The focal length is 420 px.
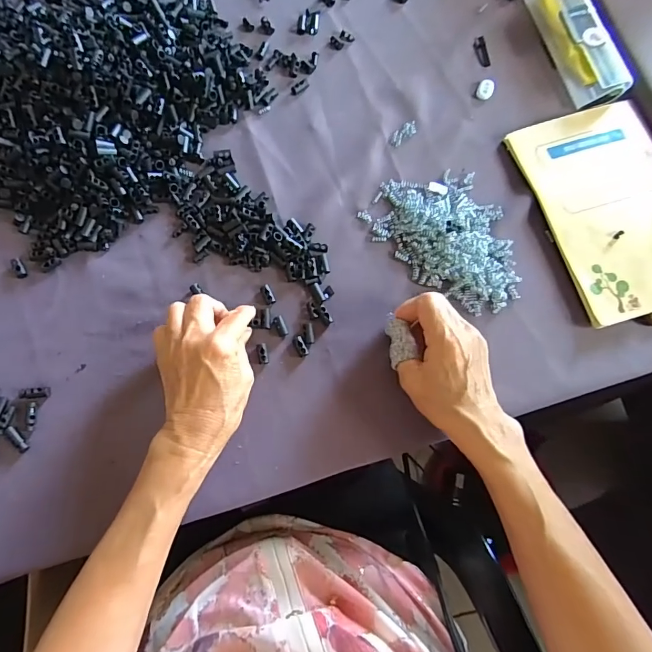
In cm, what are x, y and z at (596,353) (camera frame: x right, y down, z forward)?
(24.7, 2.4, 42.1)

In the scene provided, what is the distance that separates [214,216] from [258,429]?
0.201 m

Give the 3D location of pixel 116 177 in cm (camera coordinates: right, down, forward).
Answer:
(-19.8, -13.9, 37.4)

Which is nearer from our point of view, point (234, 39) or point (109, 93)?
point (109, 93)

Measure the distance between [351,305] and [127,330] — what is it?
0.686ft

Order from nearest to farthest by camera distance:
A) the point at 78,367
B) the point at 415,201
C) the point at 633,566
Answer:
the point at 78,367 < the point at 415,201 < the point at 633,566

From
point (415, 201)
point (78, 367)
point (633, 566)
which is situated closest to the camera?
point (78, 367)

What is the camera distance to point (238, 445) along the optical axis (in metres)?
0.364

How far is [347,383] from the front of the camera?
1.251ft

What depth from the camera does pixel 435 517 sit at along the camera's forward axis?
430 millimetres

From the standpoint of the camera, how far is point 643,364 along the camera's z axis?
1.382ft

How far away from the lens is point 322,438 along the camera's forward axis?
14.66 inches

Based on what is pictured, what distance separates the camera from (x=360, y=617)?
0.328m

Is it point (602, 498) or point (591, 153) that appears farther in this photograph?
point (602, 498)

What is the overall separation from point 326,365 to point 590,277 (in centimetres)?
25.7

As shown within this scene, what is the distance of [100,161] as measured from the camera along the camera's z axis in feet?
1.200

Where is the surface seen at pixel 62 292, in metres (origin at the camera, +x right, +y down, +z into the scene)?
(-0.248, -0.032, 0.371)

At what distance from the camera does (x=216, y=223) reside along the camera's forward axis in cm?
38.8

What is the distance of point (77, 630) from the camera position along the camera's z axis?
25.7 centimetres

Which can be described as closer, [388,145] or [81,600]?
[81,600]

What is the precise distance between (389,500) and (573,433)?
49.6 centimetres

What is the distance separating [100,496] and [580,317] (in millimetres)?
452

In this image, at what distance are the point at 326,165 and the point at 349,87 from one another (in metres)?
0.099
